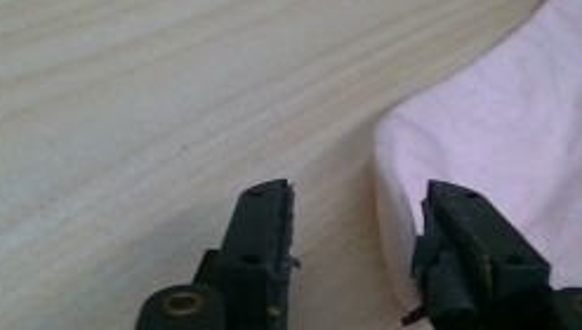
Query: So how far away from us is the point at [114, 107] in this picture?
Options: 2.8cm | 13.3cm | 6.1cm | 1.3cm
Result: 13.3cm
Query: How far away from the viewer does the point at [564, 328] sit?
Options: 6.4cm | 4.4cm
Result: 6.4cm
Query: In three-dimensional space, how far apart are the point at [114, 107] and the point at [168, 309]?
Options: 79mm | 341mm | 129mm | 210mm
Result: 79mm
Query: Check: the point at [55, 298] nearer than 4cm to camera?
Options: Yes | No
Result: No
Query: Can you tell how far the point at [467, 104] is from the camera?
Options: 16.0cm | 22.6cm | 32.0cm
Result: 16.0cm
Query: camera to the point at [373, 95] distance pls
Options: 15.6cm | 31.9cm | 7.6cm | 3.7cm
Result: 15.6cm
